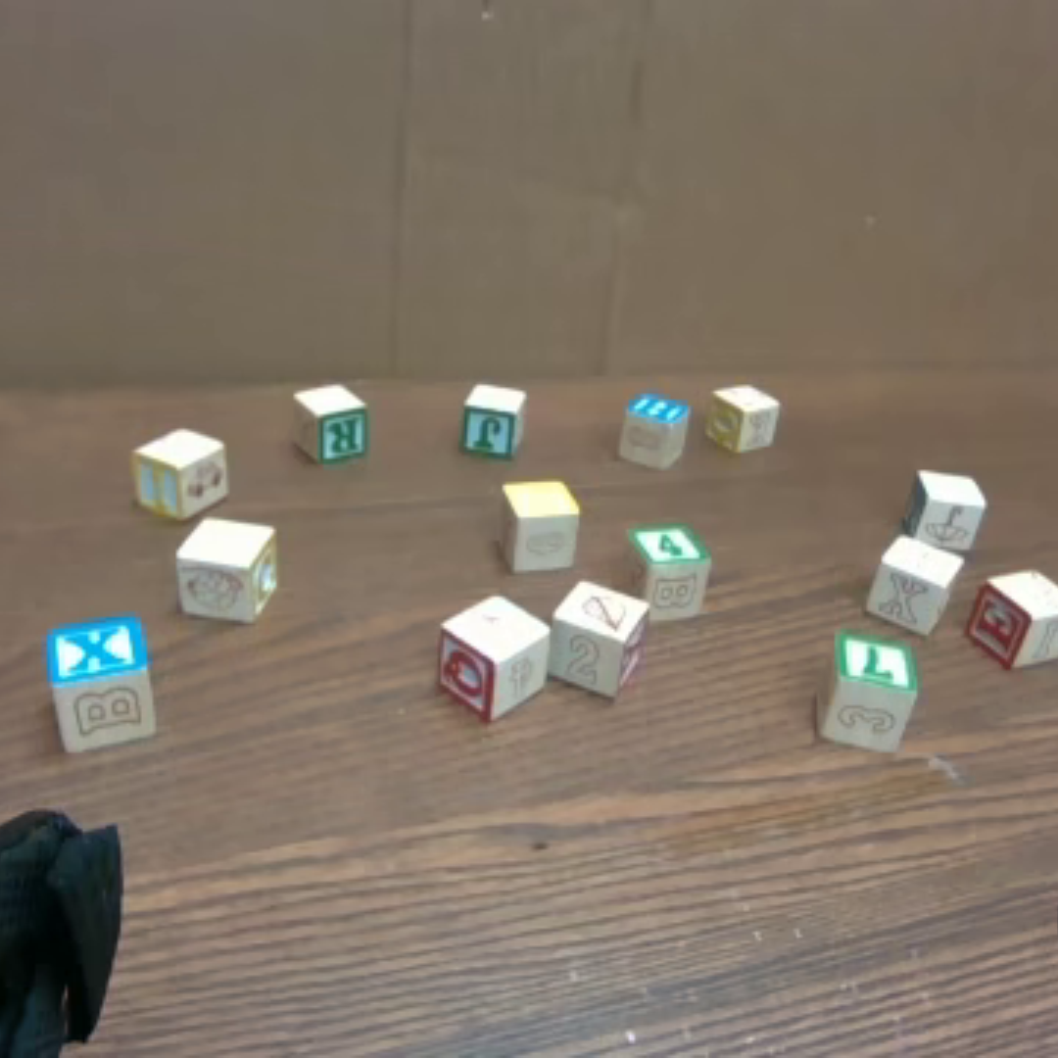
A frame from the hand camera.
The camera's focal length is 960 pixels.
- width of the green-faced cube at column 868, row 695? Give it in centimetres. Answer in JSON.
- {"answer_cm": 3.3}
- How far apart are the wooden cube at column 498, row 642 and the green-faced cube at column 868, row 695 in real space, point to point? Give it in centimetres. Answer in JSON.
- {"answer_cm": 13.9}
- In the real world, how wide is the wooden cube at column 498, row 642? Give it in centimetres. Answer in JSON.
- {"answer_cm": 4.4}
